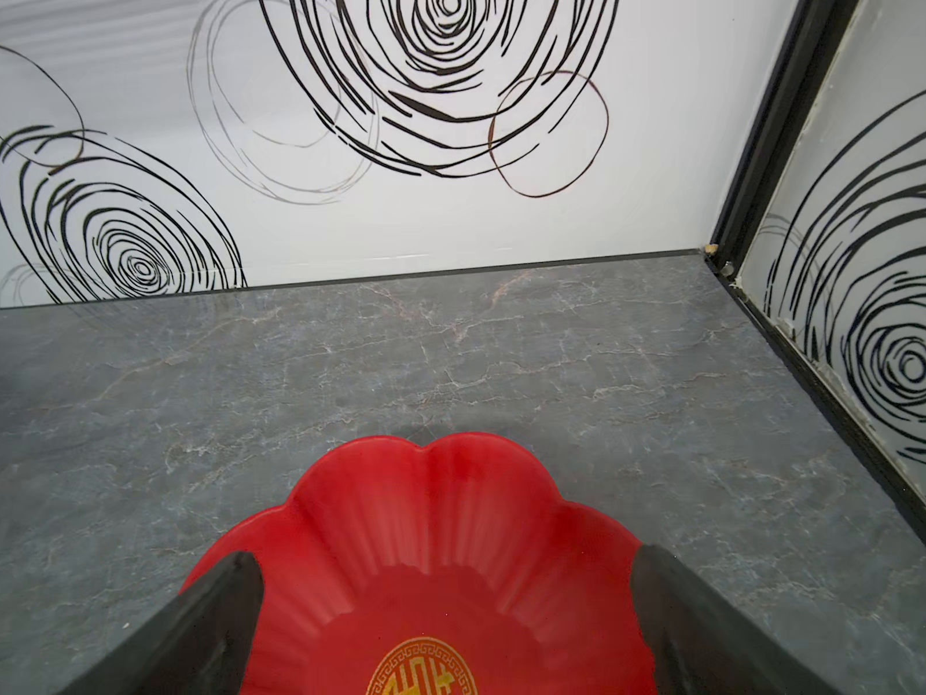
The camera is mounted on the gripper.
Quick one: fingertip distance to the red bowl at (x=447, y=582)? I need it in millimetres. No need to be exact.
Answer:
Approximately 167 mm.
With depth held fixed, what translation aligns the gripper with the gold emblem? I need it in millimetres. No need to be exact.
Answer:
Left by 9 mm / down by 153 mm.
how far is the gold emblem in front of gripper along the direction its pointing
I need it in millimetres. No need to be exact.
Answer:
Approximately 53 mm.
